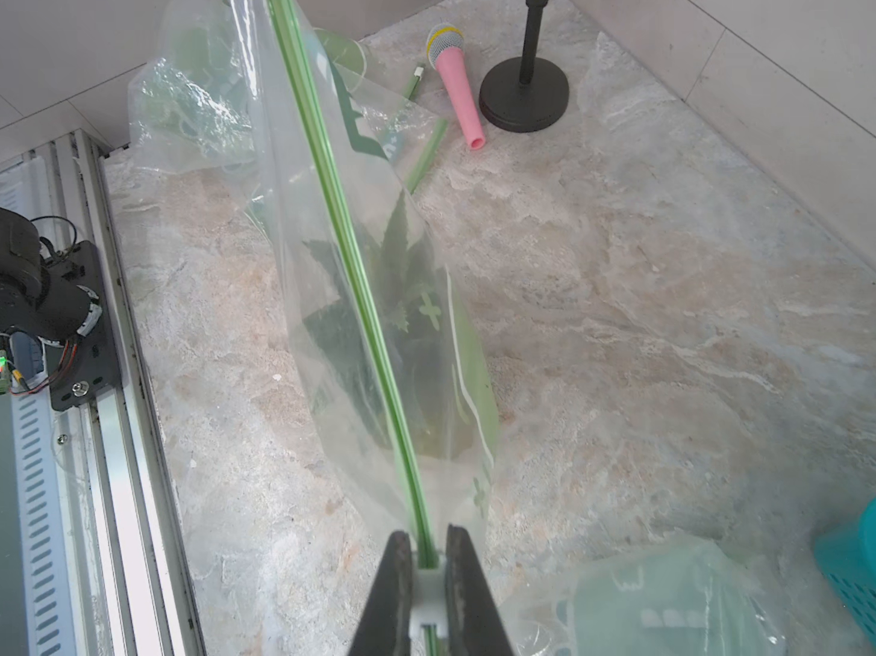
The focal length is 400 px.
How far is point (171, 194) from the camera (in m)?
0.550
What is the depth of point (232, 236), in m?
0.511
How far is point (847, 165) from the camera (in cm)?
38.8
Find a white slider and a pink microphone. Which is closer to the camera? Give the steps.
White slider: at (428, 590), depth ≈ 8.1 cm
Pink microphone: at (455, 83), depth ≈ 52.5 cm
Compare the depths: 8.1 < 52.5
Answer: white slider
